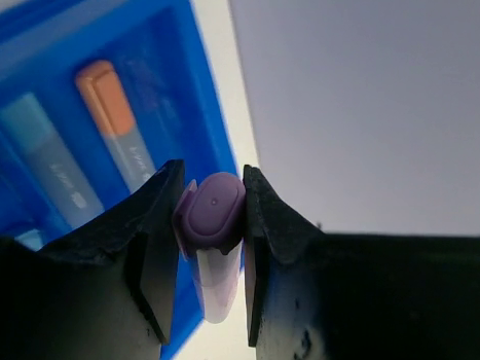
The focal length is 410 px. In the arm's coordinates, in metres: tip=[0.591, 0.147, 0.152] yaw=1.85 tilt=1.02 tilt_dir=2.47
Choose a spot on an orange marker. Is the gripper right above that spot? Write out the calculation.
Orange marker: pixel (99, 84)
Where the gripper would land: (41, 109)
Gap right in the image ≈ 0.027 m
Gap up in the image ≈ 0.011 m
Image right, in the arm's axes = (cos(yaw), sin(yaw)) = (cos(1.85), sin(1.85)) = (-0.276, 0.961)
Image up, in the arm's axes = (-sin(yaw), cos(yaw)) = (-0.961, -0.276)
Move = gap right * image right + gap up * image up = 0.027 * (-0.276, 0.961) + 0.011 * (-0.961, -0.276) = (-0.018, 0.023) m
New position = tip + move = (0.591, 0.147) + (-0.018, 0.023) = (0.573, 0.170) m
Length of the move = sqrt((-0.018)^2 + 0.023^2) = 0.029 m
Lined up (within 0.02 m)? 0.029 >= 0.02, so no
